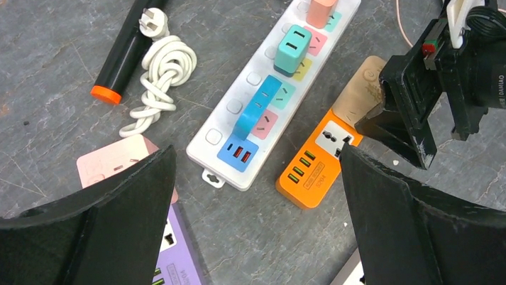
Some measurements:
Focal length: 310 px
> If the white power strip at (209, 141) were shoved straight toward the orange power strip at (305, 181), which way would it slide in the camera's view, right or left?
right
> If you crop this photo a little at a time from the bottom edge, which of the orange power strip at (305, 181) or the plug at (152, 21) gets cut off first?
the orange power strip
> Suppose someone mistakenly exchanged the positions of the orange power strip at (305, 181) and the white power strip at (209, 141). Would the orange power strip at (305, 181) end up on the left or right of the white power strip at (209, 141) from this camera's view?
left
> If the image were displayed upside down on a monitor, which of the plug at (152, 21) or the white power strip at (209, 141) would a viewer see further down the screen?
the plug
